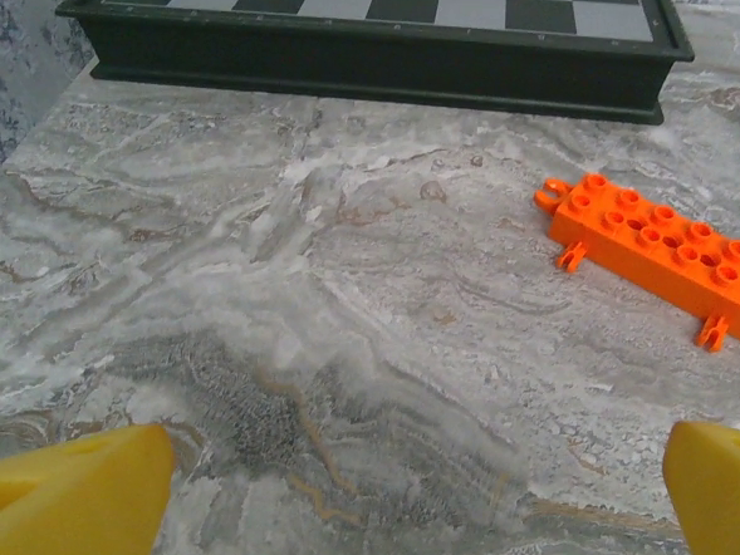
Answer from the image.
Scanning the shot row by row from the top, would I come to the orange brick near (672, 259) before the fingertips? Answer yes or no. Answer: Yes
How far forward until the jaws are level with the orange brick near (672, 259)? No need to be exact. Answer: 12cm
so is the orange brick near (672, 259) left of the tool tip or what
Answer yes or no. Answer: No
